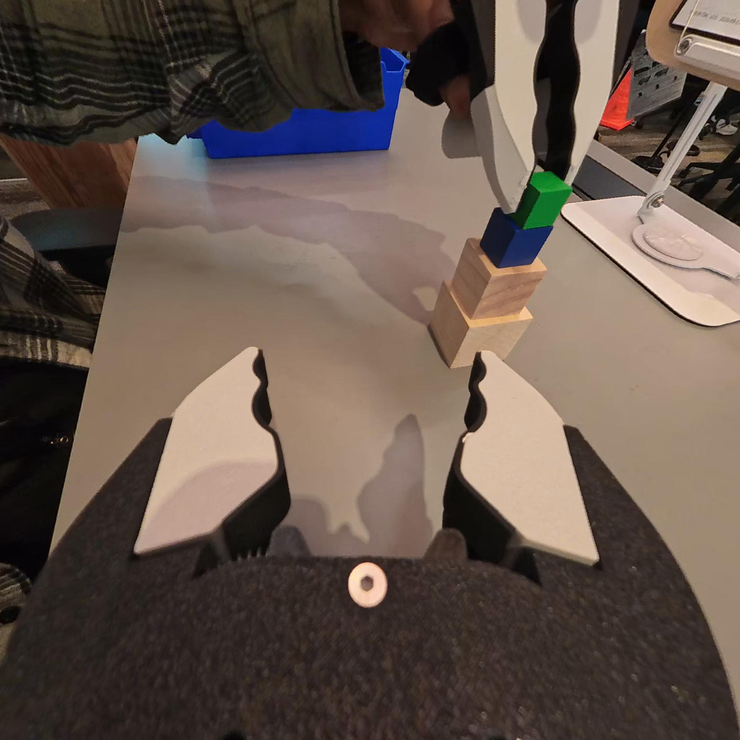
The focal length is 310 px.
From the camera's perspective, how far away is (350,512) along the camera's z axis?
18.9 cm

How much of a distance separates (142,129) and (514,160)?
30.3cm

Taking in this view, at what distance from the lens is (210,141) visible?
0.412m

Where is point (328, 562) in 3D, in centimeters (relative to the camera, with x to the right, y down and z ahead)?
(-0.7, 3.2, 5.2)

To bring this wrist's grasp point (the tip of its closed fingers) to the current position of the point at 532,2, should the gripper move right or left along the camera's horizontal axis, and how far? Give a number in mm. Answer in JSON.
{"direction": "right", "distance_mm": 69}

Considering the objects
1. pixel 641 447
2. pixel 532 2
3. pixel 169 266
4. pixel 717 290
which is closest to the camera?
pixel 532 2

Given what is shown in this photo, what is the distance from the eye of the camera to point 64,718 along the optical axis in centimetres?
3.8

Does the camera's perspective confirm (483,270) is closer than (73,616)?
No

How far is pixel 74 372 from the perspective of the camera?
287 mm

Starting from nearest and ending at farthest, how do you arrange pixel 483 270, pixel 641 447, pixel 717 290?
pixel 483 270
pixel 641 447
pixel 717 290

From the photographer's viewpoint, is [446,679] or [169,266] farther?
[169,266]

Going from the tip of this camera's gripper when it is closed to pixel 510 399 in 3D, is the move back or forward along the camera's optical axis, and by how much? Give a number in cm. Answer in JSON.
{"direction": "back", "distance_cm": 4.8}

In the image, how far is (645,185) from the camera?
1.555 ft

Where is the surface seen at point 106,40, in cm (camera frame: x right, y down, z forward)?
(-17.3, -21.6, 20.3)

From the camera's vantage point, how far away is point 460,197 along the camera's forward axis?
1.370 feet

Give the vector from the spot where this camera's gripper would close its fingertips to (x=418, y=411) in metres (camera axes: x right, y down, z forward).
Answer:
(0.036, 0.040, 0.087)

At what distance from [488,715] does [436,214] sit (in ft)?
1.410

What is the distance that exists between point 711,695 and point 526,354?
0.250 metres

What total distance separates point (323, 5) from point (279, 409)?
24.3cm

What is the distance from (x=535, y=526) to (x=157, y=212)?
1.479ft

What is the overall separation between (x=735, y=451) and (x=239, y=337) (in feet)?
1.273

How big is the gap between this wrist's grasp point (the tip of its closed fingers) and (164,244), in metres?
0.304

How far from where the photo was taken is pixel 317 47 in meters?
0.191

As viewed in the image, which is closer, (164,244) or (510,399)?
(510,399)

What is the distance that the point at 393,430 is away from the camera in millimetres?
221

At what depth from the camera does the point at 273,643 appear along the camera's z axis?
4.3cm

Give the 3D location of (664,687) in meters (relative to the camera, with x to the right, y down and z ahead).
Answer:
(0.040, 0.044, 0.043)
